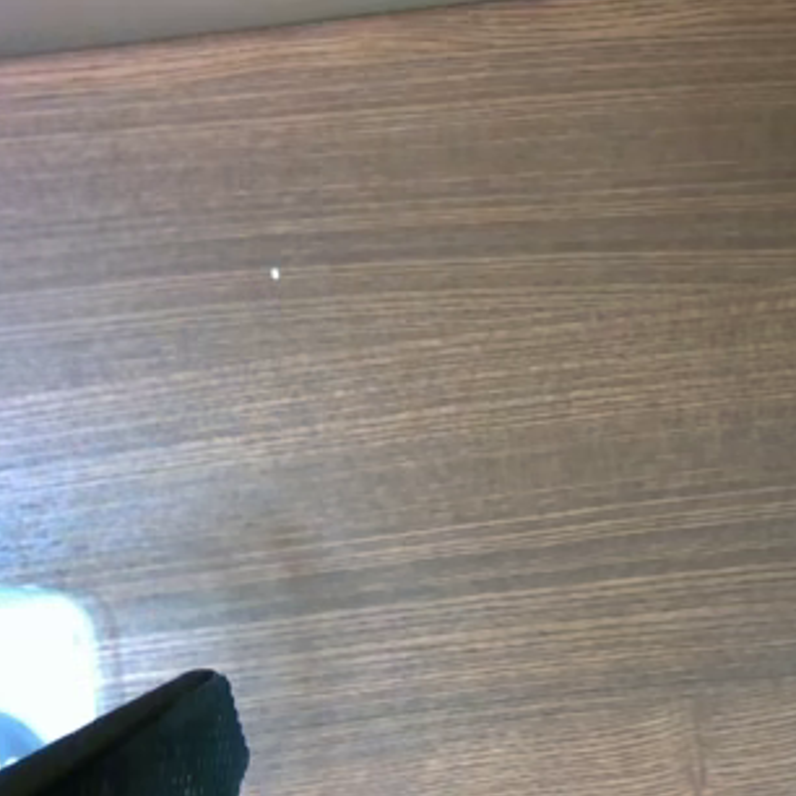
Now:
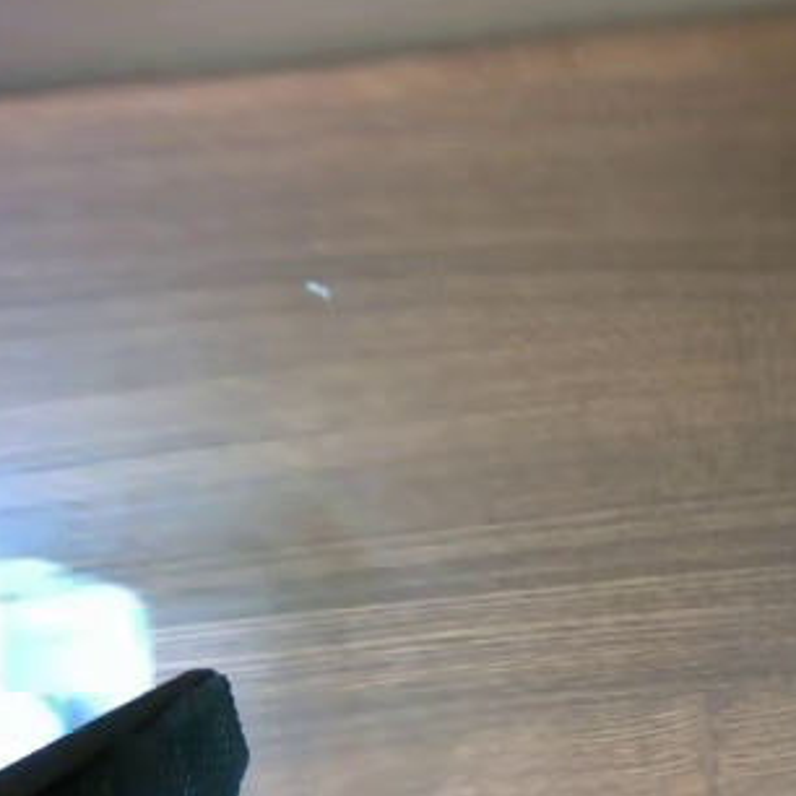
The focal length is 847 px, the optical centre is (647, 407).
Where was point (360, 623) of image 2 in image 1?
[325, 630]
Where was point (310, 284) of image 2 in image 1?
[265, 267]
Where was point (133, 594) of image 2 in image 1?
[83, 603]
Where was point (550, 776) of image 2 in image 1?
[528, 788]
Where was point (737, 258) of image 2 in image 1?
[723, 235]
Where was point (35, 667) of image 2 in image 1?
out of view
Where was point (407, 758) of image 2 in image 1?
[377, 771]
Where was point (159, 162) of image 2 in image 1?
[101, 137]
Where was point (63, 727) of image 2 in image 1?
[11, 745]
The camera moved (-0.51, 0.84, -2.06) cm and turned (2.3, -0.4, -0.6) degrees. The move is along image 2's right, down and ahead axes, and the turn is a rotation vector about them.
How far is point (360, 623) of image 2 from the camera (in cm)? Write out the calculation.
In image 1: (325, 630)
Lens distortion: small
Without the rotation = (325, 630) rotated by (-2.3, 0.4, 0.6) degrees = (326, 663)
Shift in y = 663 - 623 = 40 px
Pixels from centre = 663 - 407 = 256 px
Depth = (focal length × move down - pixels from centre × move ahead) / shift = (847 × 0.84 - 256 × (-2.06)) / 40 = (711.48 - (-527.36)) / 40 = 1238.84 / 40 = 31.0 cm
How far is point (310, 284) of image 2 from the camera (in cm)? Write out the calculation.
In image 1: (265, 267)
Lens distortion: small
Without the rotation = (265, 267) rotated by (-2.3, 0.4, 0.6) degrees = (276, 298)
Shift in x = 276 - 310 = -34 px
Pixels from centre = 276 - 647 = -371 px
Depth = (focal length × move right - pixels from centre × move ahead) / shift = (847 × (-0.51) - (-371) × (-2.06)) / (-34) = (-431.97 - 764.26) / (-34) = -1196.23 / (-34) = 35.2 cm
